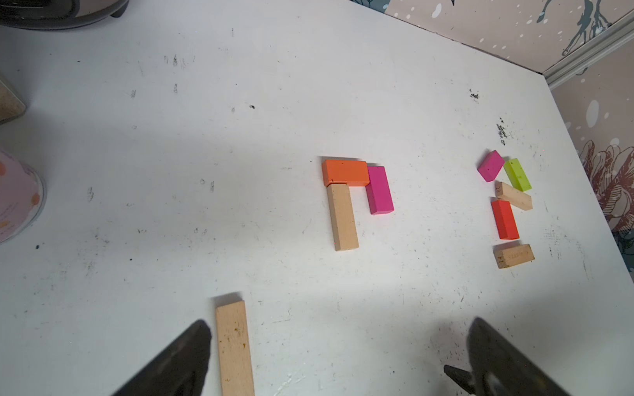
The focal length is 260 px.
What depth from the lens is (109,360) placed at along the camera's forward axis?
0.735 ft

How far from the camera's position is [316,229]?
1.025ft

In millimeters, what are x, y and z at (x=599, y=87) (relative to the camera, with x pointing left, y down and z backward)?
(-726, -265, -602)

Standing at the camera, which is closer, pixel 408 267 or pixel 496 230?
pixel 408 267

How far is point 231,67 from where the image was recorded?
1.110 feet

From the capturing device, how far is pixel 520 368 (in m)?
0.069

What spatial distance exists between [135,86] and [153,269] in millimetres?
183

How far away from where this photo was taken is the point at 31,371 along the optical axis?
21.0 centimetres

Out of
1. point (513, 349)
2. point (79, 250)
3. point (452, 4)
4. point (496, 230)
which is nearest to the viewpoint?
point (513, 349)

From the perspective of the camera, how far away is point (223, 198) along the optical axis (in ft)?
0.945

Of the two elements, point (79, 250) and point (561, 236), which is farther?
point (561, 236)

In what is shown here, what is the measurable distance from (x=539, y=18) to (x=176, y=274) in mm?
848

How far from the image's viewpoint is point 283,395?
0.835 ft

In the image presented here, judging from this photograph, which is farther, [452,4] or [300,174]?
[452,4]

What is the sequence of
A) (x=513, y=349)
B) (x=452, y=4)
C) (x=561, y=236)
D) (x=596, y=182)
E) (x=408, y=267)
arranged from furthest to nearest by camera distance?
(x=596, y=182)
(x=452, y=4)
(x=561, y=236)
(x=408, y=267)
(x=513, y=349)

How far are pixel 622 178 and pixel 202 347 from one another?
89.7 cm

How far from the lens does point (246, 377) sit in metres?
0.237

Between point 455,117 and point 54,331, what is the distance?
574mm

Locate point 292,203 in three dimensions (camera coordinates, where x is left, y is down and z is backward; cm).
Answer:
(2.8, 0.5, -31.1)

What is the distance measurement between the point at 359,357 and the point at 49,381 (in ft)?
0.820

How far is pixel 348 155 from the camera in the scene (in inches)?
14.18

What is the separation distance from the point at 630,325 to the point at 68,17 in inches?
36.78

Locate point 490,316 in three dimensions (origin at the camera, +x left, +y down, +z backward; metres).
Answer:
(-0.246, 0.156, -0.361)
